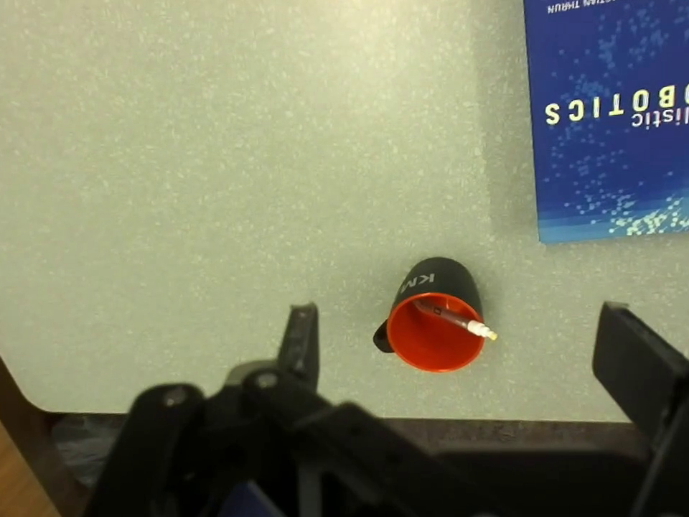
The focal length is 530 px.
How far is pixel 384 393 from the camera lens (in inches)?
25.67

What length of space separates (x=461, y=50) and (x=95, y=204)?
1.430 feet

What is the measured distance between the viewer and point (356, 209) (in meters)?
0.54

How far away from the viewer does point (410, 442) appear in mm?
89

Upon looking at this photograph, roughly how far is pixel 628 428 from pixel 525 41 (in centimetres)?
45.0

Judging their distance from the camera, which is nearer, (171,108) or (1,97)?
(171,108)

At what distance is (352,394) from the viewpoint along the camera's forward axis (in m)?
0.67

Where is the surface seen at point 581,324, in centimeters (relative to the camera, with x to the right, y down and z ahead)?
(24.7, 6.9, 54.5)

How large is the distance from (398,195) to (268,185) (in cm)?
13.7

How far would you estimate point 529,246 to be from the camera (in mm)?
518

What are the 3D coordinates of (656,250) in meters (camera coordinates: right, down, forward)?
(0.294, -0.008, 0.492)

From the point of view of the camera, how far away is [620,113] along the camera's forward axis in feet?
1.33

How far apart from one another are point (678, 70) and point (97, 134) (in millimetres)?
541

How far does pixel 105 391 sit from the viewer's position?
0.77 m

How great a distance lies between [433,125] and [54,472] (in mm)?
1015

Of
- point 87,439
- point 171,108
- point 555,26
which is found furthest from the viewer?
point 87,439

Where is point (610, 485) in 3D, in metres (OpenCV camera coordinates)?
(0.044, 0.038, 0.086)

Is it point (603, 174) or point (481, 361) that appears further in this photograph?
point (481, 361)

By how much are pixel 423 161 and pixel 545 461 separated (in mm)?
430

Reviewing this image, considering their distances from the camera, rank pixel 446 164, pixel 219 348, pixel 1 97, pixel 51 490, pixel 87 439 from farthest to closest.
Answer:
1. pixel 87 439
2. pixel 51 490
3. pixel 219 348
4. pixel 1 97
5. pixel 446 164

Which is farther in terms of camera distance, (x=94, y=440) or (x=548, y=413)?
(x=94, y=440)

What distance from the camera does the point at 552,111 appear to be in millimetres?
418

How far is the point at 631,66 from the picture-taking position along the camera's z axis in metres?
0.39
